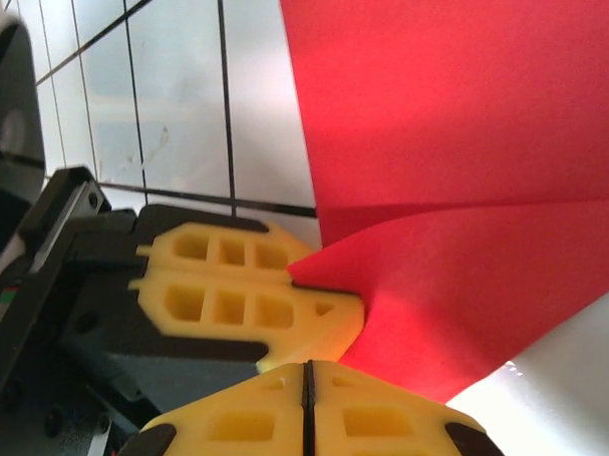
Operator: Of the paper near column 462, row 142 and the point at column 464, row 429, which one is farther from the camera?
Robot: The more distant is the paper near column 462, row 142.
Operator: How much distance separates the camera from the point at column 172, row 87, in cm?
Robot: 19.8 centimeters or so.
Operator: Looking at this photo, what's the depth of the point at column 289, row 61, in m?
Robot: I'd estimate 0.134 meters.
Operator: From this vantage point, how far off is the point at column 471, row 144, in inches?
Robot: I'd estimate 3.6 inches.
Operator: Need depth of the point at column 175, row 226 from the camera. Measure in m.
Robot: 0.120 meters, roughly.
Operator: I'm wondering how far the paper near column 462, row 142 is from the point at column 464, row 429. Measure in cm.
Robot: Around 6.3 centimeters.
